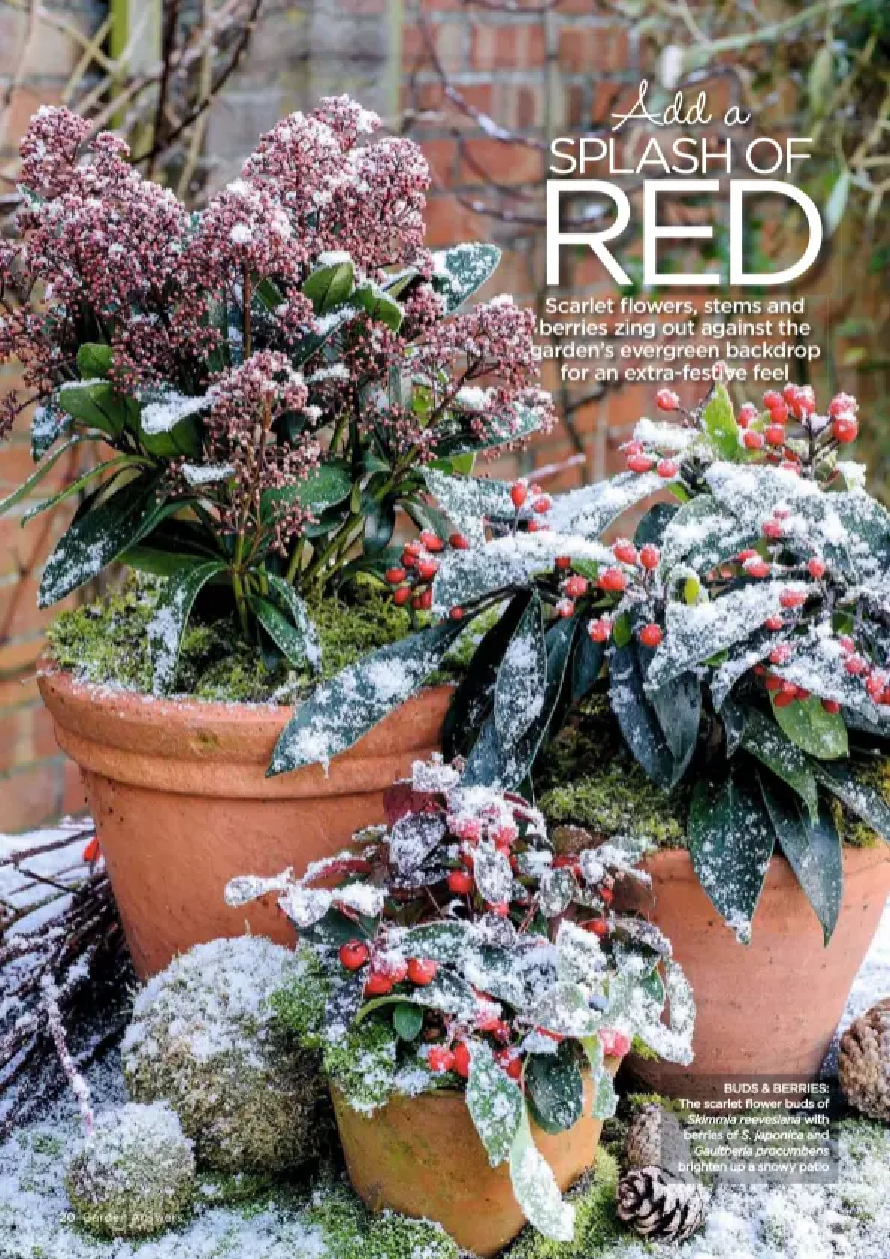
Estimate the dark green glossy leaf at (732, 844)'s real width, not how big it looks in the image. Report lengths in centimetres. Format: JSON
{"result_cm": 3.7}
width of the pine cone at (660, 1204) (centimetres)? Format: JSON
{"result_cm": 3.9}
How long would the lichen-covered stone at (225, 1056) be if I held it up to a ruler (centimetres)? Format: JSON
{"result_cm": 10.2}
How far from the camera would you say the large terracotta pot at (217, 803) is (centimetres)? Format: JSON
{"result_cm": 102.0}
